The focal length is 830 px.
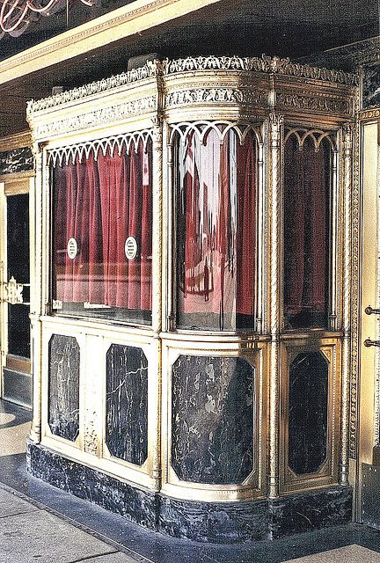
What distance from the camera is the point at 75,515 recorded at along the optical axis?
4.50 meters

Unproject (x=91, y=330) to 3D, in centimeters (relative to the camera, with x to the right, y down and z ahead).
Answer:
(-57, 28, 480)

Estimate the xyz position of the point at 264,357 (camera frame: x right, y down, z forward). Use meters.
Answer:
(0.37, 0.38, 4.15)

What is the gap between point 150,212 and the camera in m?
4.39

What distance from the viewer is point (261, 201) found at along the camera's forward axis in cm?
414

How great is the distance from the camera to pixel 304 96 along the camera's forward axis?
13.8ft

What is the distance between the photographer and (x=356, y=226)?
14.4ft

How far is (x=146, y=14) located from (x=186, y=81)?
373 millimetres

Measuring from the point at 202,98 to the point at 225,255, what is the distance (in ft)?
2.52

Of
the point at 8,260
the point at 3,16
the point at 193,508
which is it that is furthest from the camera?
the point at 8,260

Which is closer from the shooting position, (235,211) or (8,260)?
(235,211)

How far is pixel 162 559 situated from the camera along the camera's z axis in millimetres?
3855

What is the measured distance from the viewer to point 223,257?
4102 millimetres

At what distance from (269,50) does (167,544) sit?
261 centimetres

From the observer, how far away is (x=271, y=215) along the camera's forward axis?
4148 mm

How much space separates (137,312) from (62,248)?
3.08 feet

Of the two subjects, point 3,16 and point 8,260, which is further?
point 8,260

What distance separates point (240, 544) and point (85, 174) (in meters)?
2.27

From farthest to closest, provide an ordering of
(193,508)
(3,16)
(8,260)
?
(8,260) → (3,16) → (193,508)

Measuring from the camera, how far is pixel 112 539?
161 inches

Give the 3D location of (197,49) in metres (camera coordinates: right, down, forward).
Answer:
(0.04, -1.25, 4.51)

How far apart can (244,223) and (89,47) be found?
1299 millimetres

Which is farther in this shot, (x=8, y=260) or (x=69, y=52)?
(x=8, y=260)
